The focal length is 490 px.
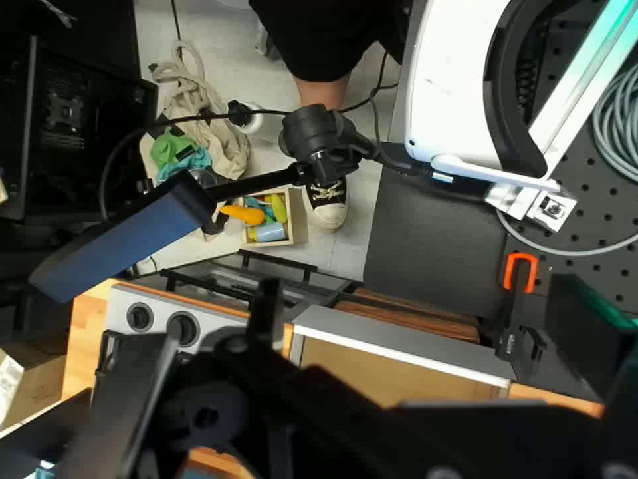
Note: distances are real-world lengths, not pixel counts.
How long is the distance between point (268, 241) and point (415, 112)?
94.7cm

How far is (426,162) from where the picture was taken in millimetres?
441

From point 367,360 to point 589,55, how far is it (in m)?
0.569

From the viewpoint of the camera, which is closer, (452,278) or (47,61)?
(452,278)

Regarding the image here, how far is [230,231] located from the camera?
1.426 metres

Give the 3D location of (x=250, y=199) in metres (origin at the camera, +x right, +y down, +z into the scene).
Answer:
(-0.185, -0.107, 1.322)

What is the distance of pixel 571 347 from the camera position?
0.136 meters

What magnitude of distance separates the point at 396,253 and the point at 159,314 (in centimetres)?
47.2

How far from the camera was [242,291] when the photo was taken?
96.1 cm

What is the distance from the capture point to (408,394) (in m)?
0.815

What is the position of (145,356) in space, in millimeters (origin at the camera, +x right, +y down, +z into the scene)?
(-37, 25, 105)

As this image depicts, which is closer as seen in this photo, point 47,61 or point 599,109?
point 599,109

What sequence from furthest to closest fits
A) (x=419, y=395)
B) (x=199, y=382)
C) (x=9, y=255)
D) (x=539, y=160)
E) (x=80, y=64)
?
1. (x=80, y=64)
2. (x=9, y=255)
3. (x=419, y=395)
4. (x=539, y=160)
5. (x=199, y=382)

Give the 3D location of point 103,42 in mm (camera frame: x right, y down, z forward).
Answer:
(-593, -543, 1367)

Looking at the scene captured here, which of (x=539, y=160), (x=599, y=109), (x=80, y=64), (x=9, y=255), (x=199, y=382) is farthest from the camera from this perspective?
(x=80, y=64)

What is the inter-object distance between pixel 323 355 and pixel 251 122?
2.089ft

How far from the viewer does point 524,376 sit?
0.768 metres

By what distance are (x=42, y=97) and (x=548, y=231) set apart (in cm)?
110.8

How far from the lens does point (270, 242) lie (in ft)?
4.271

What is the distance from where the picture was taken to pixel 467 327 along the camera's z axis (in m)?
1.058

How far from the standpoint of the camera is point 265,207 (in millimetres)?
1309

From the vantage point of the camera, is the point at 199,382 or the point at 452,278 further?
the point at 452,278

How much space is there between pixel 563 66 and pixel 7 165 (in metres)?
1.130
